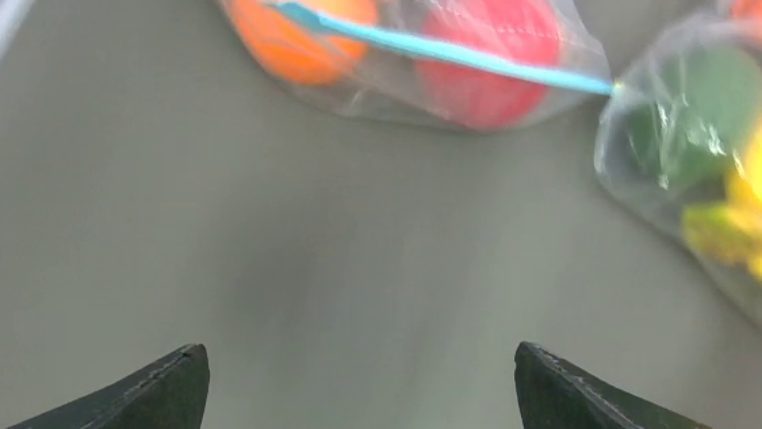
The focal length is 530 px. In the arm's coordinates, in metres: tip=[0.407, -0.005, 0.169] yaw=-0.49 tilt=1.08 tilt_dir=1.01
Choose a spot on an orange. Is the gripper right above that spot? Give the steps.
Orange: pixel (302, 57)
Going straight down, the gripper lands at: (327, 378)
Error right in the image ≈ -0.019 m
Error up in the image ≈ 0.165 m
Image right, in the arm's axes = (cos(yaw), sin(yaw)) = (cos(-0.49), sin(-0.49)) = (0.882, -0.471)
Image up, in the arm's axes = (-sin(yaw), cos(yaw)) = (0.471, 0.882)
Move = error right * image right + error up * image up = -0.019 * (0.882, -0.471) + 0.165 * (0.471, 0.882) = (0.061, 0.154) m
Goal = tip + move = (0.407, -0.005) + (0.061, 0.154) = (0.468, 0.149) m
Distance to move = sqrt(0.061^2 + 0.154^2) = 0.166 m
Lined up (within 0.02 m)? 0.166 >= 0.02, so no
